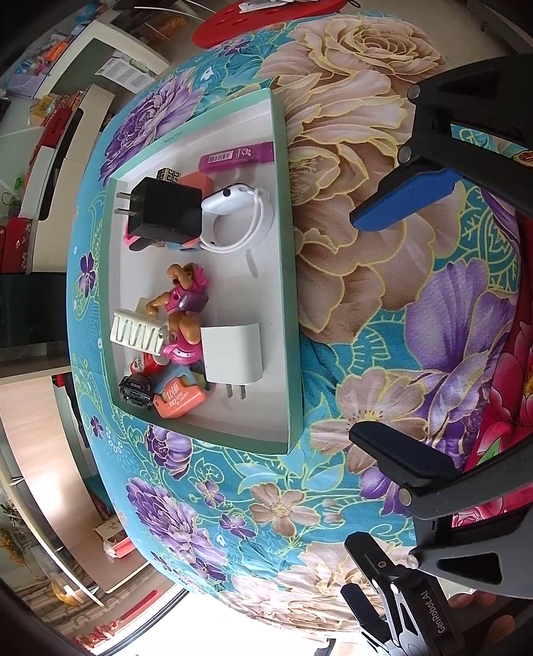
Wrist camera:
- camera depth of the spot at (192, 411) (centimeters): 23.0
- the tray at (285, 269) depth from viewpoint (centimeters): 15.7
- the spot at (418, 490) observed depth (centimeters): 5.7
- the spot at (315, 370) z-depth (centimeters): 17.8
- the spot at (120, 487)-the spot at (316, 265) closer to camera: spot at (316, 265)
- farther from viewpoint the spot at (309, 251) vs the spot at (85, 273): spot at (85, 273)
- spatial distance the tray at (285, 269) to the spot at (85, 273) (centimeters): 33.4
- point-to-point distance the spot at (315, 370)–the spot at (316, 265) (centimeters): 7.5
